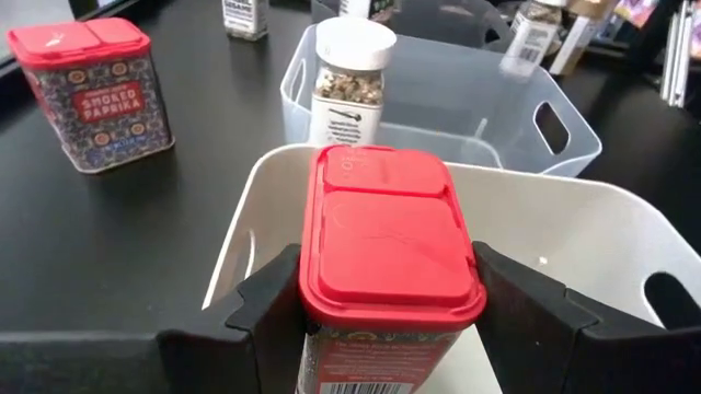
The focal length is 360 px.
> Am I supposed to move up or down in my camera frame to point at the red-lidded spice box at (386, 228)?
up
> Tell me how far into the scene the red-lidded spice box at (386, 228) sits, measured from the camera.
about 9.5 centimeters
